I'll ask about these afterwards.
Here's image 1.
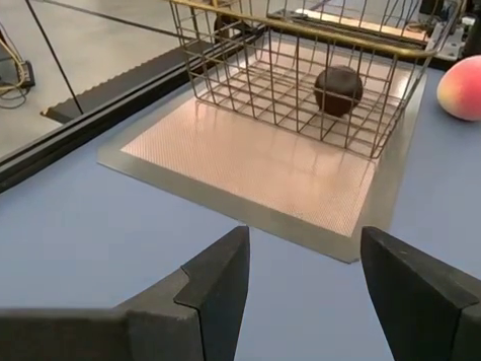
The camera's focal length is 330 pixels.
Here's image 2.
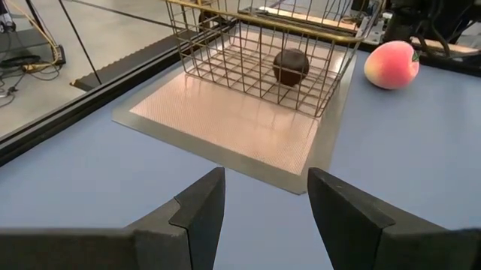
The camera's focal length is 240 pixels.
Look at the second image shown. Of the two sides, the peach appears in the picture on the right.
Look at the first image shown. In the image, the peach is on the right.
